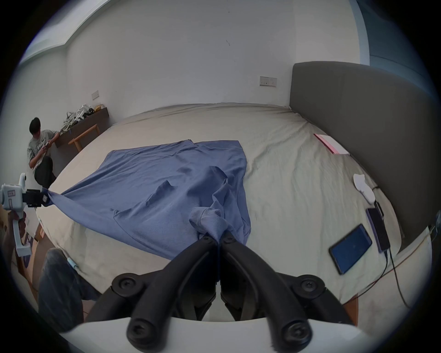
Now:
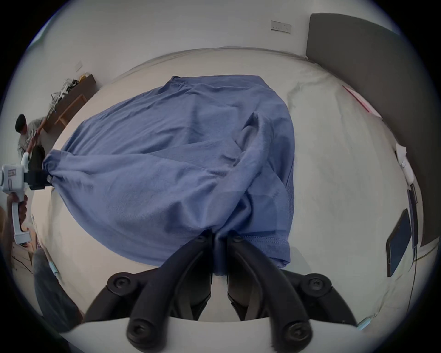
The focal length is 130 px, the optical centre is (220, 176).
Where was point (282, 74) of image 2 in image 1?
[258, 137]
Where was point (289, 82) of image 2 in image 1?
[261, 146]
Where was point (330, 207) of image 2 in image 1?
[265, 226]
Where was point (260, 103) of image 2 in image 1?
[233, 170]
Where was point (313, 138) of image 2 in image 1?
[263, 189]
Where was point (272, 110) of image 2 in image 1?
[239, 174]
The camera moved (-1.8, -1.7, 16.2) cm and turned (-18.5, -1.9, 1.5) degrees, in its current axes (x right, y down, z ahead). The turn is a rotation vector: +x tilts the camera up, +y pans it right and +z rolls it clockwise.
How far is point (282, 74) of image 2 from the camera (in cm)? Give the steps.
Same point in image 1: (258, 137)
Lens distortion: too large to triangulate
Estimated depth ~ 30.0 cm
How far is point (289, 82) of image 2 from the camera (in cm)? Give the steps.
Same point in image 1: (261, 146)
Lens distortion: too large to triangulate
Estimated depth ~ 26.1 cm
